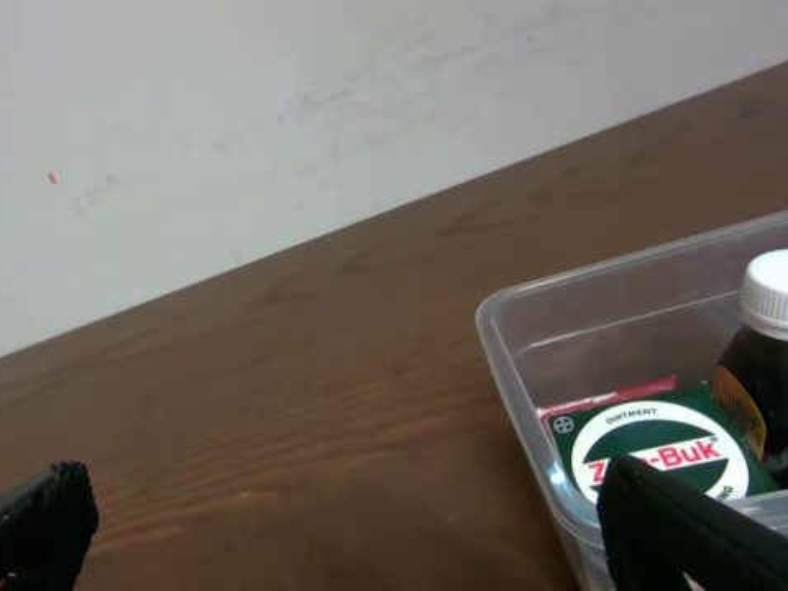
Q1. my fingertips and the bottle at (783, 388): how far apart?
A. 186mm
B. 324mm
C. 564mm
A1. A

